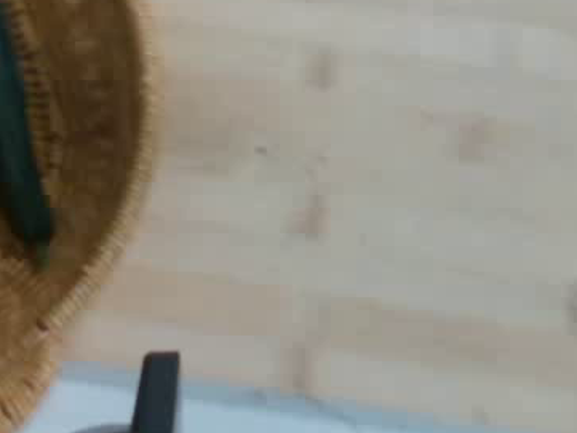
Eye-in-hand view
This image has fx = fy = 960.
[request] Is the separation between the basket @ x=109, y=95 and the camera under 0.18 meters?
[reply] No
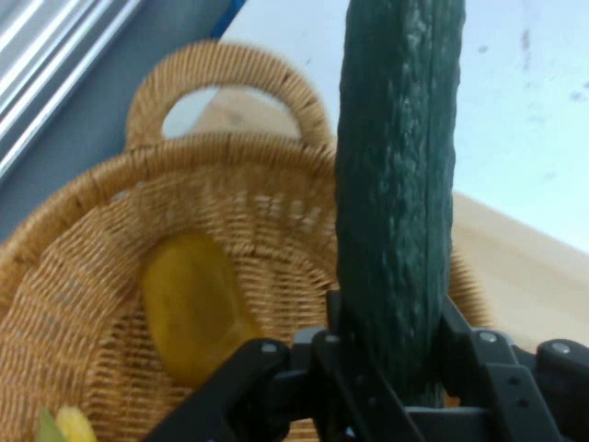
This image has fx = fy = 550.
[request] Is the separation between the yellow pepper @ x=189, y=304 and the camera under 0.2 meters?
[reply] No
